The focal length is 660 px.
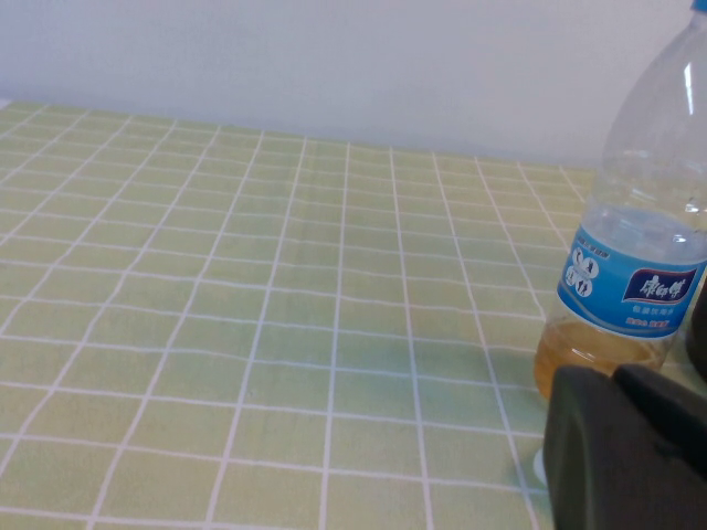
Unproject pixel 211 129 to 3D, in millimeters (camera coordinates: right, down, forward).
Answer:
(-147, -155, 717)

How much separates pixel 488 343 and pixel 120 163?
377 mm

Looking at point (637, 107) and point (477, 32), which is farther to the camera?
point (477, 32)

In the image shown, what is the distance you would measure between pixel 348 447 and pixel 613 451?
25.7 centimetres

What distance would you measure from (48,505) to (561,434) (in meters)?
0.252

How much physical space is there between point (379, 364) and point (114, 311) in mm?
163

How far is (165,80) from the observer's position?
703mm

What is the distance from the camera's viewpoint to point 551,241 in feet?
1.848

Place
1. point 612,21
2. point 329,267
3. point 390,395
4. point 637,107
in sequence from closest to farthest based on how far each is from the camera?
point 637,107, point 390,395, point 329,267, point 612,21

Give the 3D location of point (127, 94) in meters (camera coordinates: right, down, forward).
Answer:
(-0.237, -0.192, 0.718)

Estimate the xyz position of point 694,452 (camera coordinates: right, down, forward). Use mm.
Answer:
(42, 22, 81)

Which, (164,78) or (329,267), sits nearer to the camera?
(329,267)

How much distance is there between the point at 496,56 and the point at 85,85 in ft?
1.405

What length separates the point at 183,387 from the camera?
353 millimetres

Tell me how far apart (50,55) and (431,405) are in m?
0.568

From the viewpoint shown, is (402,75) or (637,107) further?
(402,75)

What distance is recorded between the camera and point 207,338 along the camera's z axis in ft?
1.285

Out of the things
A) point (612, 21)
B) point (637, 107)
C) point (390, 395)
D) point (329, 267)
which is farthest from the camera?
point (612, 21)

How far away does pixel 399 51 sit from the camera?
2.233ft

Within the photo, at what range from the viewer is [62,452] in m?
0.307

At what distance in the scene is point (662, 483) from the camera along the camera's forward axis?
7.4cm

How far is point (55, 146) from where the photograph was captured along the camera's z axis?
0.628 metres

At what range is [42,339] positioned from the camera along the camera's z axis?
37.5cm
